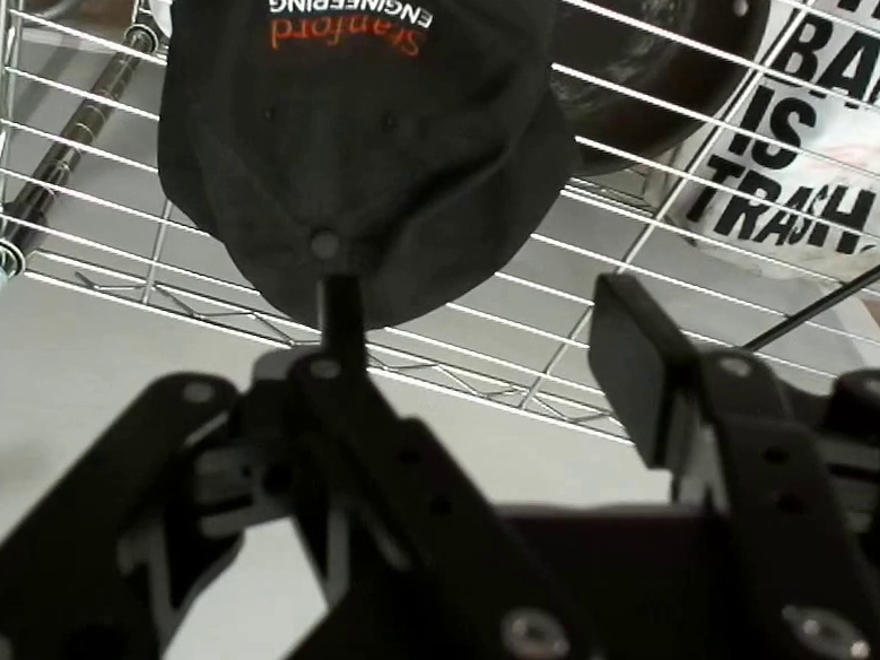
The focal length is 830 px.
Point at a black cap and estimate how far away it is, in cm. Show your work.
Location: (366, 138)
Edges: (165, 85), (547, 86)
Apparent size = sqrt((547 - 165)**2 + (86 - 85)**2) = 382 px
Real size ~ 16.6 cm
Distance = focal length * real size / apparent size = 830 * 16.6 / 382 = 36.1 cm
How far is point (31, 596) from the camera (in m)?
0.084
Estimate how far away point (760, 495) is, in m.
0.092
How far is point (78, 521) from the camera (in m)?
0.095
